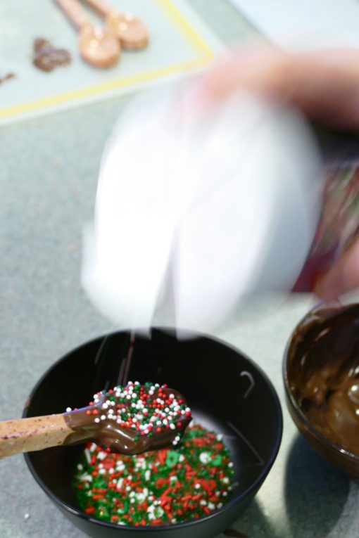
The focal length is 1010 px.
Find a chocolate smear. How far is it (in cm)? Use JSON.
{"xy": [49, 55], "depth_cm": 73.2}
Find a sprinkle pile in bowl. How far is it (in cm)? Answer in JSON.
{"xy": [156, 481], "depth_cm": 47.2}
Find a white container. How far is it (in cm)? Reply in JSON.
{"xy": [200, 209], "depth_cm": 37.8}
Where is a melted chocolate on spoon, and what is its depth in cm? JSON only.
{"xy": [131, 418], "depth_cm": 44.7}
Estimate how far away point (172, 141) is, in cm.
39.4
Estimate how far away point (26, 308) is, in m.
0.557
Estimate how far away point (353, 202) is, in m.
0.378
